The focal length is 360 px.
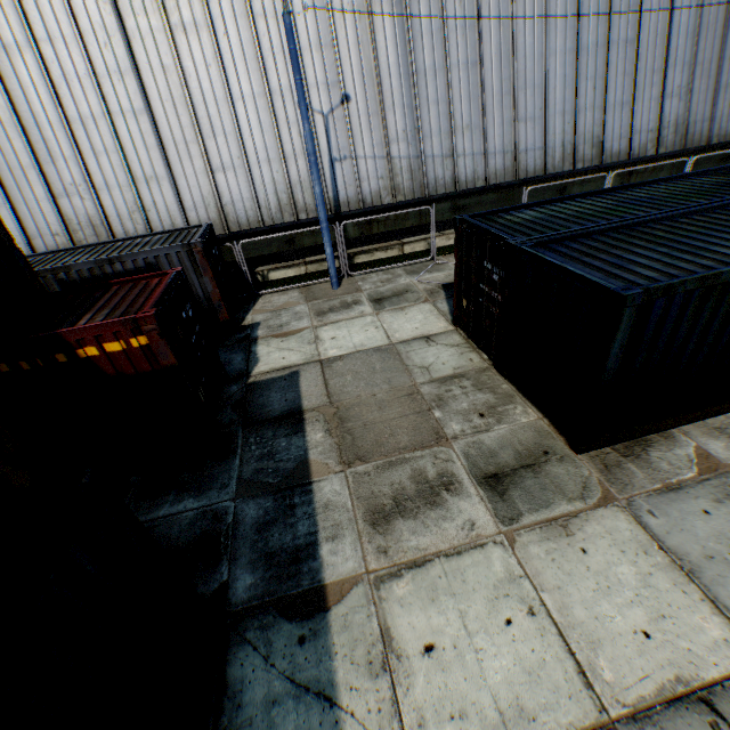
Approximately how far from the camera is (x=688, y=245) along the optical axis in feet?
19.8

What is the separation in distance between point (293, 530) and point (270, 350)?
598 cm

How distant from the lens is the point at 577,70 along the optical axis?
15.5m

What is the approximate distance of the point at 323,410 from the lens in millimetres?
8219

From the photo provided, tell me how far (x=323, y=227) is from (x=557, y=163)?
39.0 ft

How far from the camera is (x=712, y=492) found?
5512mm

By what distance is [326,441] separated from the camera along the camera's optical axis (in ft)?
24.2

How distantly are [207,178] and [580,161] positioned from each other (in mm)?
16505

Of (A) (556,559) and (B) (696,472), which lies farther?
(B) (696,472)

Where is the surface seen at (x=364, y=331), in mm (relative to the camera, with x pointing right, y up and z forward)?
(-17, 1011, 10969)

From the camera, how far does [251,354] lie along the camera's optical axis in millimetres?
10703

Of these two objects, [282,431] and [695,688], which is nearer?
[695,688]

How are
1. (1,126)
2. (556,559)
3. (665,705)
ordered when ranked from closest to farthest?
1. (665,705)
2. (556,559)
3. (1,126)

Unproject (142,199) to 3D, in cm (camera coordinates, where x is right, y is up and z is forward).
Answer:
(-870, 648, 1424)

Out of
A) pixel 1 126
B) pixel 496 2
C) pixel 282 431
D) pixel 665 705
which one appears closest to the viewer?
pixel 665 705

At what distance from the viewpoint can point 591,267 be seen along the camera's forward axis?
5809mm

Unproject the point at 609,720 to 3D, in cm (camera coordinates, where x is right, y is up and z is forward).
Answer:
(247, -359, 369)

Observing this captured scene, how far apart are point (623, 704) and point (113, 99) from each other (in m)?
19.8

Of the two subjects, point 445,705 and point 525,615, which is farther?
point 525,615

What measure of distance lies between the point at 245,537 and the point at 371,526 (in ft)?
6.66

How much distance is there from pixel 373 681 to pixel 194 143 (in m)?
16.9

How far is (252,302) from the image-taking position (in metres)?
13.9

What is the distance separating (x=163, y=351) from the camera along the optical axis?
6.58 m
